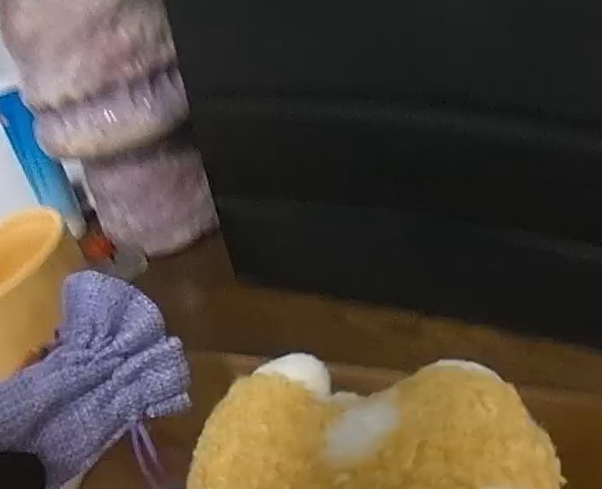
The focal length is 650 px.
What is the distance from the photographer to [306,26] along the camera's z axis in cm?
28.8

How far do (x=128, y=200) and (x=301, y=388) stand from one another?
1.042 ft

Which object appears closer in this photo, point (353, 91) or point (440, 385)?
point (440, 385)

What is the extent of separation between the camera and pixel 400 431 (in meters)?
0.12

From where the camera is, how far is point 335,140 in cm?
31.9

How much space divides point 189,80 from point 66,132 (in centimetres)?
10.6

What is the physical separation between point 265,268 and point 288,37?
0.499 ft

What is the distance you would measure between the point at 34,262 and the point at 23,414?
0.19 metres

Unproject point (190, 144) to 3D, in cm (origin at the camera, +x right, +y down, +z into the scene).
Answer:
(-7.6, -7.1, 43.8)

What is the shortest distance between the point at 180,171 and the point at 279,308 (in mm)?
124

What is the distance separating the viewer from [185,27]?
0.32m

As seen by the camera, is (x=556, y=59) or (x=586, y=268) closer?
(x=556, y=59)

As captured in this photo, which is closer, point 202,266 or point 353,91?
point 353,91

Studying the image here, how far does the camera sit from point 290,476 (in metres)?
0.13

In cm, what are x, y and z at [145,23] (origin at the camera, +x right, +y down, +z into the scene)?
(-9.6, -13.7, 37.0)

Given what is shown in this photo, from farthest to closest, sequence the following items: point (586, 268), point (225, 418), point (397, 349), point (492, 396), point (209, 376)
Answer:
point (397, 349), point (586, 268), point (209, 376), point (225, 418), point (492, 396)

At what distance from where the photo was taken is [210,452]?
0.15m

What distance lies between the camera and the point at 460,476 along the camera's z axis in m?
0.11

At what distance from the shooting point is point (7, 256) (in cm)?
41.0

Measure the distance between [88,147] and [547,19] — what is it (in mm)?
280

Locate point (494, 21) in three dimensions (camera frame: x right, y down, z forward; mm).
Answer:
(72, -94, 244)

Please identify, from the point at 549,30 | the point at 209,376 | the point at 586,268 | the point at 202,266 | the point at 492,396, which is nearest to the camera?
the point at 492,396

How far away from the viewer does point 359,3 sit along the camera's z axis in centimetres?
26.9
